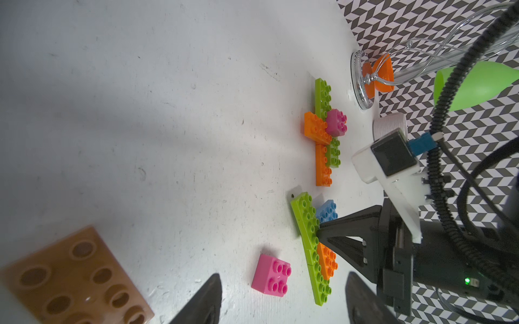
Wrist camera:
lateral move to align with the brown brick at 73,280	left by 0.097 metres
up/down move to align with the pink brick at 270,276 (tool frame)	down by 0.082 metres
lateral move to align with the pink brick at 270,276	left by 0.002 metres
forward TCP travel left to the pink brick at 270,276	0.056 metres
